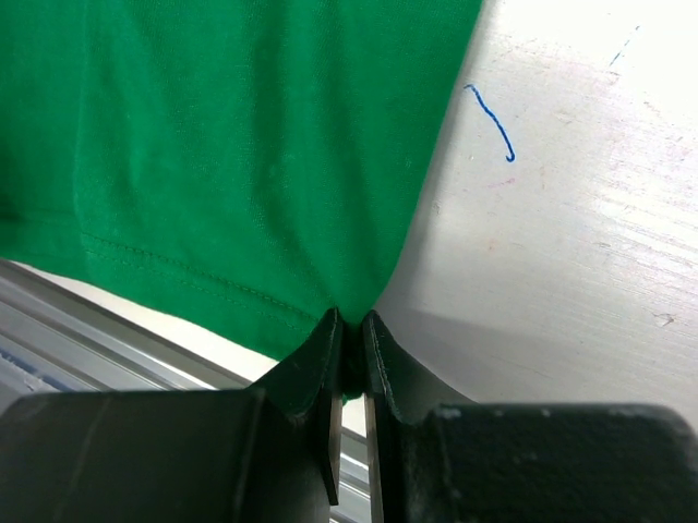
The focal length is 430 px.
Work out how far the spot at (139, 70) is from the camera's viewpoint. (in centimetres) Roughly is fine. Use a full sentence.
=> The estimated depth of the spot at (139, 70) from the camera is 14 cm.
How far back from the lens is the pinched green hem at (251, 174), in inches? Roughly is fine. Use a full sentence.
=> The camera sees the pinched green hem at (251, 174) at a depth of 6 in.
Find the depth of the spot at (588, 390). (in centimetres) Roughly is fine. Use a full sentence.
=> The distance from the camera to the spot at (588, 390) is 14 cm.
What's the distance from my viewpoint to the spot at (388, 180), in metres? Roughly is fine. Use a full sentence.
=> The spot at (388, 180) sits 0.13 m from the camera.
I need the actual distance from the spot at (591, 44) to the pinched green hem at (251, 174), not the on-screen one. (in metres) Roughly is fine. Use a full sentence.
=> Measured in 3D, the distance from the spot at (591, 44) to the pinched green hem at (251, 174) is 0.10 m.
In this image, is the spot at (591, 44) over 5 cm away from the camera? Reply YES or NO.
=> YES
